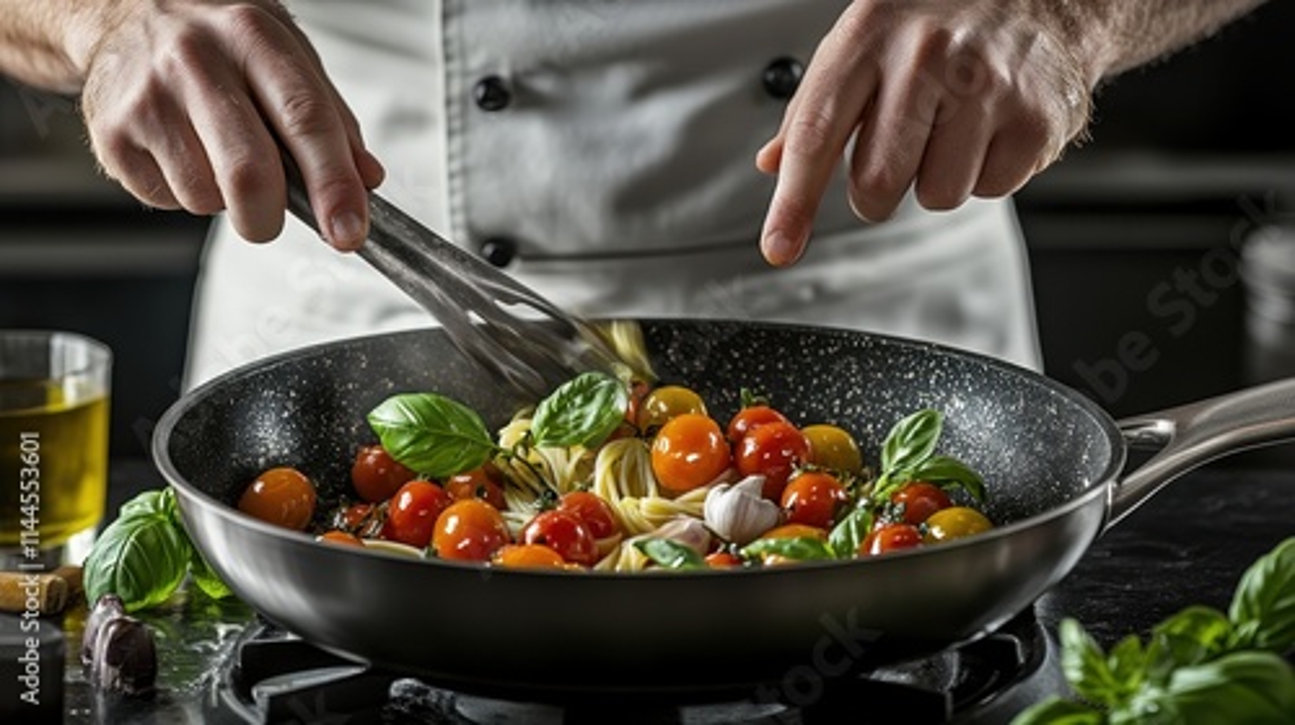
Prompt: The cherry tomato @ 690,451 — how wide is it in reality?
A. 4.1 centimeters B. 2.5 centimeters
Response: B. 2.5 centimeters

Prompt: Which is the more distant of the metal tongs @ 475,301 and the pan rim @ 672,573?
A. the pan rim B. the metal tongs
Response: B. the metal tongs

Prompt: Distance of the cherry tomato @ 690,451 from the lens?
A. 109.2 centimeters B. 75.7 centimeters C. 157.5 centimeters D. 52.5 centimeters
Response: A. 109.2 centimeters

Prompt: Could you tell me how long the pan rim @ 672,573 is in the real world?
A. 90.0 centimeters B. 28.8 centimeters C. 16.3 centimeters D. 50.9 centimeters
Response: B. 28.8 centimeters

